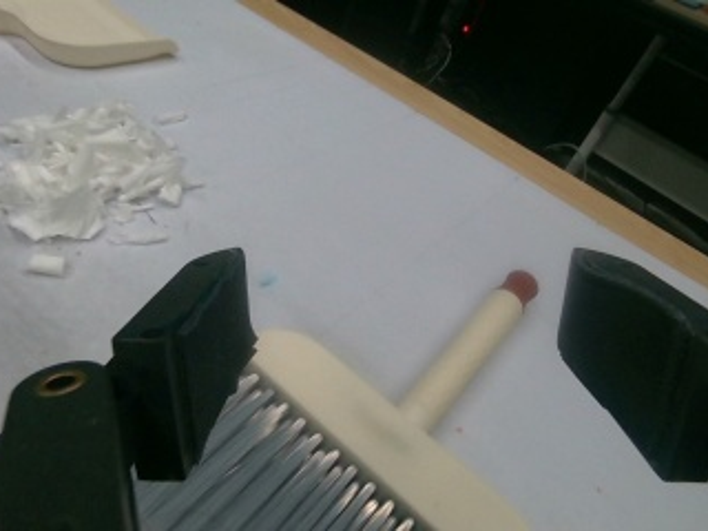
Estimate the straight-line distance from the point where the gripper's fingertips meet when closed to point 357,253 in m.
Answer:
0.198

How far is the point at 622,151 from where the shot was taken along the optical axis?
60.00 inches

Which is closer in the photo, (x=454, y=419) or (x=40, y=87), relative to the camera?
(x=454, y=419)

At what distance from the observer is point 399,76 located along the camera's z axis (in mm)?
571

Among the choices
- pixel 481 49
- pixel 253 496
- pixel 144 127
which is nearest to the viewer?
pixel 253 496

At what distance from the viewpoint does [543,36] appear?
1614mm

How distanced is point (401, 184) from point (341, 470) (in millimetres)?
230

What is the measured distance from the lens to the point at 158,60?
0.422m

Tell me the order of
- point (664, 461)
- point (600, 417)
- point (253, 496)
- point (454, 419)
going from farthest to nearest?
1. point (600, 417)
2. point (454, 419)
3. point (253, 496)
4. point (664, 461)

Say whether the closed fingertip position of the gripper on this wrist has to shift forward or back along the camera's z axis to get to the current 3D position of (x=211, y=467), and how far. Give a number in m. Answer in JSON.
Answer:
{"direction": "forward", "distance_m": 0.081}

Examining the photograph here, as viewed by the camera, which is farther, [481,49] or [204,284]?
[481,49]

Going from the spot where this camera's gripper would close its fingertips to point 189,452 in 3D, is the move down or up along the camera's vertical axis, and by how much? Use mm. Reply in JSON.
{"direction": "down", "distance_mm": 22}

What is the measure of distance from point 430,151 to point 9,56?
13.39 inches

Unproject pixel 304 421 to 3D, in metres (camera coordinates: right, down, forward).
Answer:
(-0.023, 0.071, 0.220)

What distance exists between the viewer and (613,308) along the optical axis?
8.1 centimetres

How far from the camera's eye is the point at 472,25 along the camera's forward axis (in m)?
1.819

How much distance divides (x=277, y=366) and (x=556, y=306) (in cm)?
19.5

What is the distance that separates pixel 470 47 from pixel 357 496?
1961 mm

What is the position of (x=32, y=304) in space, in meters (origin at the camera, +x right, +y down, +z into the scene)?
(-0.152, 0.018, 0.230)

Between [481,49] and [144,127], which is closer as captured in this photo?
[144,127]

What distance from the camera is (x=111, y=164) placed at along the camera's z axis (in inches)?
12.22

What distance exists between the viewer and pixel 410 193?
0.372 m

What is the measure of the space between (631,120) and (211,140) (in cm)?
152.0

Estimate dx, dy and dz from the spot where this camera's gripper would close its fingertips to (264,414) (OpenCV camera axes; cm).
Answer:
(-5.2, 6.1, 10.6)

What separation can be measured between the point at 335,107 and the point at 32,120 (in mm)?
233

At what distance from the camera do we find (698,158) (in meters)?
1.396

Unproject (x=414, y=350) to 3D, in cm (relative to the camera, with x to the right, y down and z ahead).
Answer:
(3.4, 4.7, 26.7)
